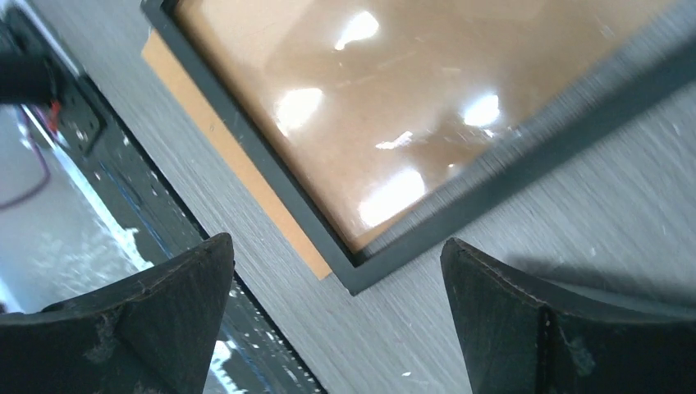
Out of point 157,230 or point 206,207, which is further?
point 157,230

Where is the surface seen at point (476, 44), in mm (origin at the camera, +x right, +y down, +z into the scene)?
(91, -107, 241)

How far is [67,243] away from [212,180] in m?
0.31

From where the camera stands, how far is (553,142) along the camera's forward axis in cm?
23.2

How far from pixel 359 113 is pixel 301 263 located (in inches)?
6.26

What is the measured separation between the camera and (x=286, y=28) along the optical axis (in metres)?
0.29

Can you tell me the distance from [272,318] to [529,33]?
35.0cm

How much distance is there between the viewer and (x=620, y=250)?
24.2 centimetres

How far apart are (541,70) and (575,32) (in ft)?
0.09

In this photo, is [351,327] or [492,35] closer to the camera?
[492,35]

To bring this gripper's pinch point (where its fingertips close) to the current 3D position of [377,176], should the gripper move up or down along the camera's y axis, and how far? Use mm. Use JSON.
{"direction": "up", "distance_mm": 39}

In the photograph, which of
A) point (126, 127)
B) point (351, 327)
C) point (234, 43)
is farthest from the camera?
point (126, 127)

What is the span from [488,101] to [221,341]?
1.279ft

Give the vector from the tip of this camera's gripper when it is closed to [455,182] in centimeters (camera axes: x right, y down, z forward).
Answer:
(8.8, -3.2, 12.1)

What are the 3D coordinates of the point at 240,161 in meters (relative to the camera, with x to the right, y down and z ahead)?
(-0.103, -0.040, 0.354)

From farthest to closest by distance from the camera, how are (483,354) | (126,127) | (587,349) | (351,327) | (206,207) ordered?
1. (126,127)
2. (206,207)
3. (351,327)
4. (483,354)
5. (587,349)

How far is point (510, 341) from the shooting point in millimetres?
89

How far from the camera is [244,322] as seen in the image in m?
0.41

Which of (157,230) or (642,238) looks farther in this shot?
(157,230)

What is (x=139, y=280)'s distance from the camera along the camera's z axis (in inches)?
3.74

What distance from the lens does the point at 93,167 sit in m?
0.45

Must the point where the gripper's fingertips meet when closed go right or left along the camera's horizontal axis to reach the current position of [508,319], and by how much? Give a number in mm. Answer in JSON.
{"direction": "right", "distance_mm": 45}

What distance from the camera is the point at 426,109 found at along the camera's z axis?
0.27 m

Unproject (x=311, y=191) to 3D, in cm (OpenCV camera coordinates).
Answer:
(-2.9, -0.9, 32.3)

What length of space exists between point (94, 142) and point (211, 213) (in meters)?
0.19

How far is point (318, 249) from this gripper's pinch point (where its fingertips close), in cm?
16.4

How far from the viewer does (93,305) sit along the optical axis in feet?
0.25
